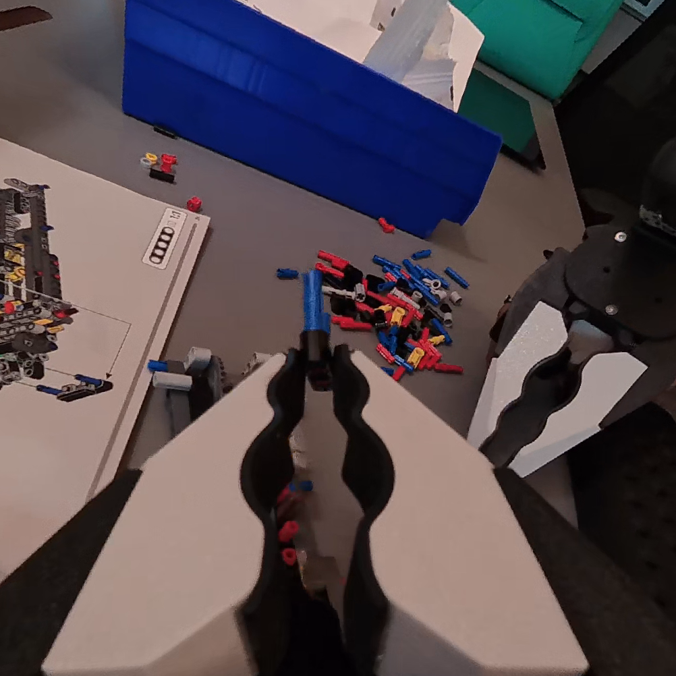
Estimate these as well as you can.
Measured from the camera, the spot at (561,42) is one thousand two hundred nine millimetres away.
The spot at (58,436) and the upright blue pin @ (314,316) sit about one hundred forty millimetres from each other.
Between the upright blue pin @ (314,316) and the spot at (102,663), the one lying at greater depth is the upright blue pin @ (314,316).
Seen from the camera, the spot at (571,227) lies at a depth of seven hundred eighteen millimetres.
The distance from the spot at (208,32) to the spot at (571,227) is five hundred millimetres.
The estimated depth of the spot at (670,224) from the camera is two hundred seventy-eight millimetres.
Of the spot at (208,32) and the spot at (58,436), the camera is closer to the spot at (58,436).
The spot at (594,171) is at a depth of one thousand two hundred seventy millimetres.
